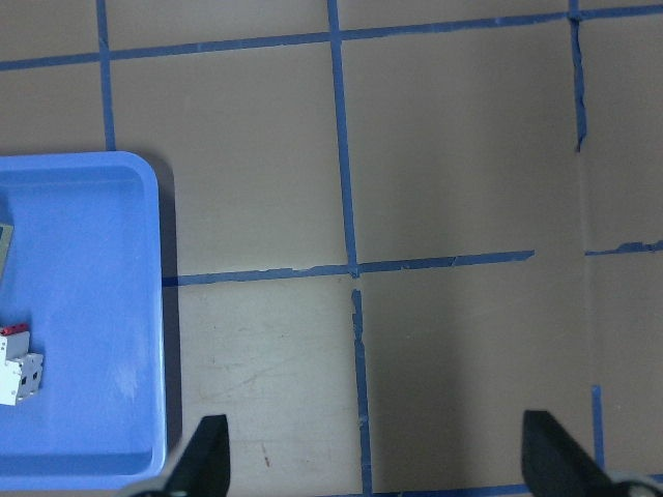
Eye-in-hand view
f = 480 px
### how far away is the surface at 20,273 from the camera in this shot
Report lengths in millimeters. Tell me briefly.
Looking through the camera, the surface at 20,273 is about 496 millimeters away.

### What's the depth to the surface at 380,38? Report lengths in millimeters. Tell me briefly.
The surface at 380,38 sits 492 millimeters from the camera.

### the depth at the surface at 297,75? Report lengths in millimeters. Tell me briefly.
Looking through the camera, the surface at 297,75 is about 492 millimeters away.

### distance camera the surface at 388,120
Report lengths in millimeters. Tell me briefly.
The surface at 388,120 sits 493 millimeters from the camera.

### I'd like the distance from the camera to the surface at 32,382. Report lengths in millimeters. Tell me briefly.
The camera is separated from the surface at 32,382 by 487 millimeters.

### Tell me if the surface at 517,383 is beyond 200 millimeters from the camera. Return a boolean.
true

